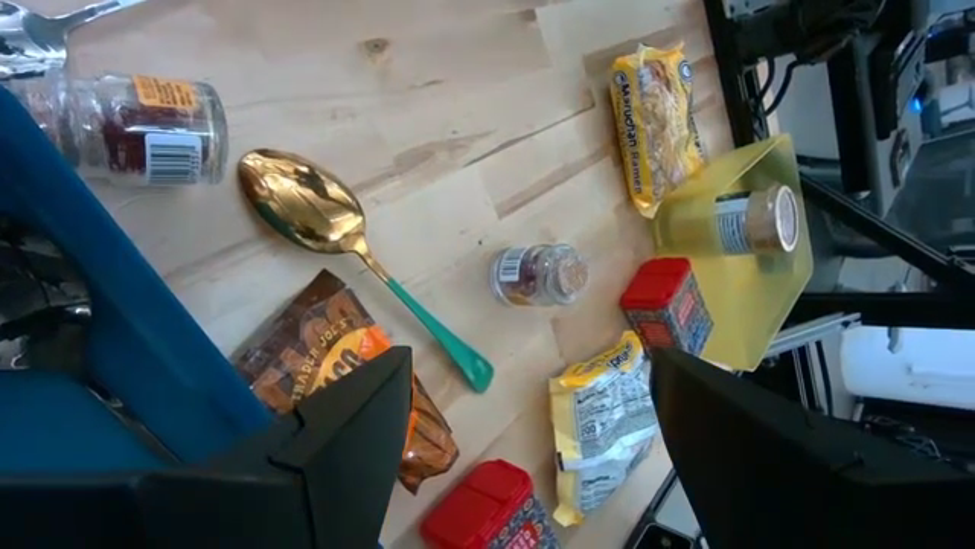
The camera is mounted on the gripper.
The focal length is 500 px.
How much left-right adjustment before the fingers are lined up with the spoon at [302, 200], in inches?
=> left: 4.0 inches
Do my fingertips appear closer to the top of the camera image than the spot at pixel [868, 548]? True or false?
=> true
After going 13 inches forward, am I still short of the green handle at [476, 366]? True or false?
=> false
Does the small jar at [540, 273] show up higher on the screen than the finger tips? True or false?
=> true
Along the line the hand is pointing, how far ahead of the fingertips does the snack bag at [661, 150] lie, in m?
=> 0.350 metres
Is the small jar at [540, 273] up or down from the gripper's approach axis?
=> down
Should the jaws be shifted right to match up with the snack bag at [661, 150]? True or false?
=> true
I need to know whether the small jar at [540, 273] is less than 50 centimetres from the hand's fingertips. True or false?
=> true
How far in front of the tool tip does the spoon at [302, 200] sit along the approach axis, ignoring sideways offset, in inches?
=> 5.5 inches
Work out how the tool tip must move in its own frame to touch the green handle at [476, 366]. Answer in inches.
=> left: 0.8 inches, down: 4.2 inches, forward: 7.3 inches
